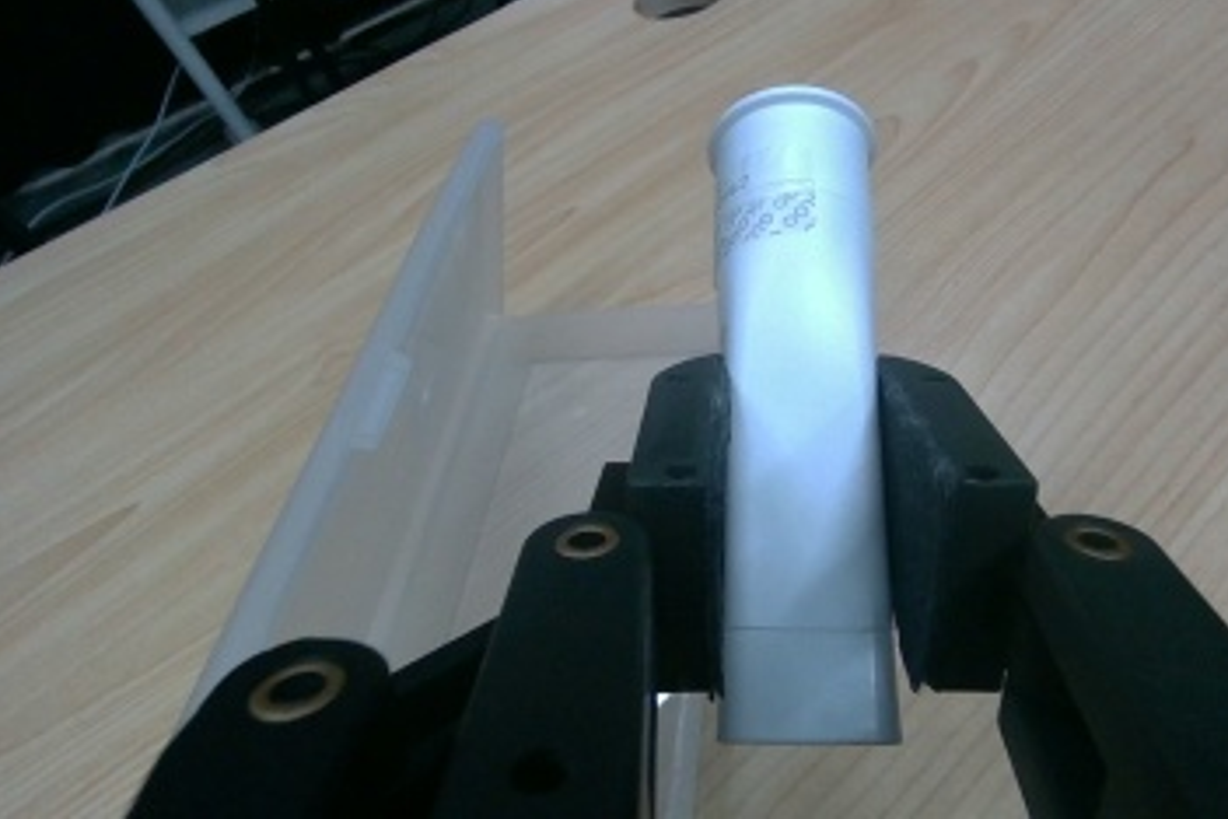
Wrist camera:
To pick up the white plastic tube located at (795,309), how wide is it across?
Somewhere near 1.8 cm.
What distance separates the white plastic tube located at (795,309) from the camera?
About 9.6 cm.
what length is the white plastic tube located at (795,309)
Probably 8.4 cm.
